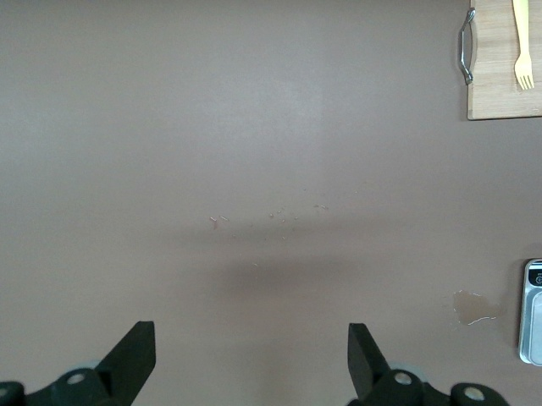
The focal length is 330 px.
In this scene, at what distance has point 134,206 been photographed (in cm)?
60.2

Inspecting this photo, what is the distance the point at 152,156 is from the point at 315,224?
0.319 m

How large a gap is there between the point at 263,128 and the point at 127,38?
0.278 m

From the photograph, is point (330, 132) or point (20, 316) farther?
point (20, 316)

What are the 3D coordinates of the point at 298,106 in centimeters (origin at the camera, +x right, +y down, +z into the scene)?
(4.3, -17.3, 56.8)

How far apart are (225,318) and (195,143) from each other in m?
0.336

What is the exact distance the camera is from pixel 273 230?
60.4cm

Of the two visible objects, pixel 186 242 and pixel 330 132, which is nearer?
pixel 330 132

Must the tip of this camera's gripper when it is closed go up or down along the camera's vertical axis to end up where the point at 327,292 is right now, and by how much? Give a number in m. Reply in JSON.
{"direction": "down", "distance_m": 0.099}

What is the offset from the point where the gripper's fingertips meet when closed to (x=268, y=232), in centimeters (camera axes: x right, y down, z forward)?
(0.1, -1.6, 44.0)

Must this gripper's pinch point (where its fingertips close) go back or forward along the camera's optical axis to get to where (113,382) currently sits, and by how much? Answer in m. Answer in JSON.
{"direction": "back", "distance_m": 0.049}

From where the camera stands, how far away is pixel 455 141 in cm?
57.2

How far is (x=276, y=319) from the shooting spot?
2.069ft

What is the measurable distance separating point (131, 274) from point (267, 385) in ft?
1.134

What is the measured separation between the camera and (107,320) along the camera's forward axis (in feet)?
2.098

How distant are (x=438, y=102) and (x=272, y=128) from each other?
29.0 cm

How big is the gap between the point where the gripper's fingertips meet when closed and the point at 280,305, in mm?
480

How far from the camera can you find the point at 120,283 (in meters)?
0.627

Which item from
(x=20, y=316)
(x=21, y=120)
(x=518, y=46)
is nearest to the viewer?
(x=518, y=46)

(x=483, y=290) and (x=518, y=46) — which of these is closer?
(x=518, y=46)

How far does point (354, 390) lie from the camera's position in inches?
25.59

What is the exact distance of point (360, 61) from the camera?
555 millimetres

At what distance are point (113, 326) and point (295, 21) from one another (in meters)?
0.659

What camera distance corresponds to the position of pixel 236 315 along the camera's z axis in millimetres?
632

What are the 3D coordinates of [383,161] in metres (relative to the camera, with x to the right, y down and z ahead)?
(0.194, -0.080, 0.580)

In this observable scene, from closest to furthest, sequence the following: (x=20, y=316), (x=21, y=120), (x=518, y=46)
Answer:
(x=518, y=46) → (x=21, y=120) → (x=20, y=316)

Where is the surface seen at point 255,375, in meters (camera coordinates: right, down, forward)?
(-0.037, 0.338, 0.651)
